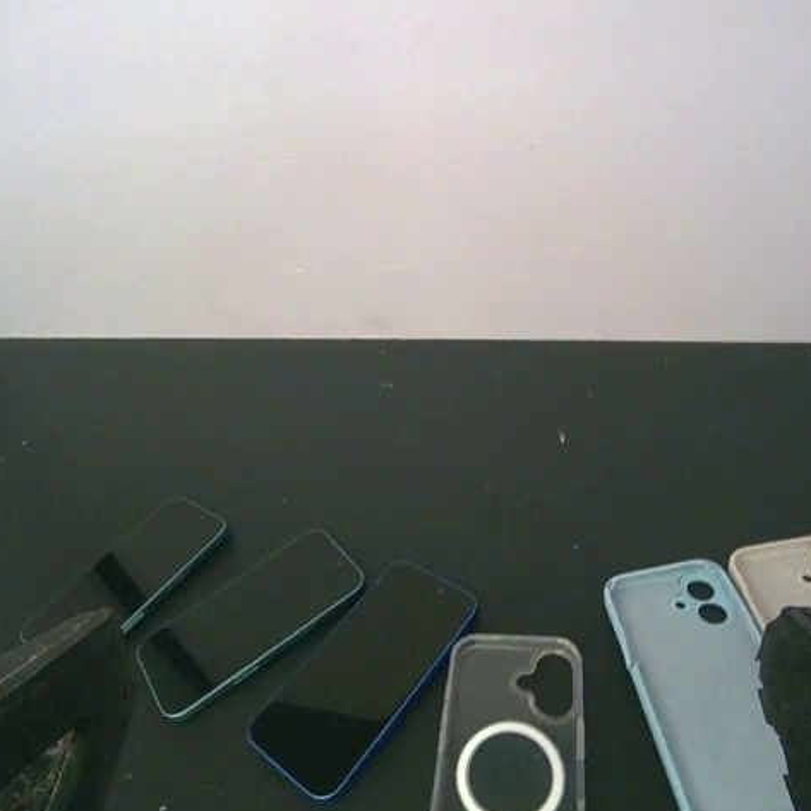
Input: Do the fingers need to come up or go down in the wrist cam's view to aim at the phone case at pixel 527,779?
Options: up | down
Output: down
Input: How far left or right of the fingertips is the phone case at pixel 527,779?
Options: right 0.05 metres | left 0.05 metres
Output: right 0.05 metres
Input: is the dark slab at pixel 534,470 left of the jaws
Options: Yes | No
Output: No
